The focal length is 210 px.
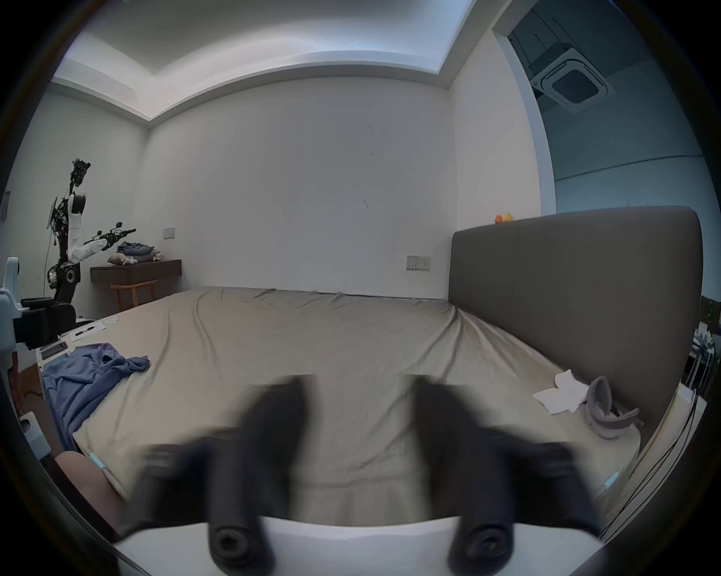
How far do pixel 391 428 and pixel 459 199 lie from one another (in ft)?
5.18

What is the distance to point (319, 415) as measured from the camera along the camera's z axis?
14.61 inches

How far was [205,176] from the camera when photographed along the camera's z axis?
4.388ft

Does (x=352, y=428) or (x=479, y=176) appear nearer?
(x=352, y=428)

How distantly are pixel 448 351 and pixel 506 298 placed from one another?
0.42 meters

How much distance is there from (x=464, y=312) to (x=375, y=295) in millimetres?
643

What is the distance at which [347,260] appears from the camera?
4.909 feet

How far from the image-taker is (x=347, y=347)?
2.280ft

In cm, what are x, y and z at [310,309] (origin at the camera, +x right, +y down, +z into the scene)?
(-26.4, 11.0, 110.4)

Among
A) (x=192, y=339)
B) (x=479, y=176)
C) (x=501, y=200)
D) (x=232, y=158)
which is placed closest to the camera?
(x=192, y=339)

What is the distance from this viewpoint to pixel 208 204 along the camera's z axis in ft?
4.55

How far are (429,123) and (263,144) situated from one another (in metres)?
1.33

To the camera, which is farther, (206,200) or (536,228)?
(206,200)

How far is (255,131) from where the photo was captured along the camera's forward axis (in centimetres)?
128.9

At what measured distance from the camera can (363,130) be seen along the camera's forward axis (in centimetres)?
132.4

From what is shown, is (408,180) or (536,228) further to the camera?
(408,180)

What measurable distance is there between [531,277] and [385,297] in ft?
3.20

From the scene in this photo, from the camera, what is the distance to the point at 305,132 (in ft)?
4.31

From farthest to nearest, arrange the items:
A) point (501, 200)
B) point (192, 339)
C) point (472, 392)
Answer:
point (501, 200), point (192, 339), point (472, 392)

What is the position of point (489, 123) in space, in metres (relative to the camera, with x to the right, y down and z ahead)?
(0.764, -0.980, 0.858)

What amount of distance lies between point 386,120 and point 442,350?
1645 millimetres

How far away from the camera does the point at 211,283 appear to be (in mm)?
1505

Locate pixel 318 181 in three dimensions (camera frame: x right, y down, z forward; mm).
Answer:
(-302, -769, 1394)
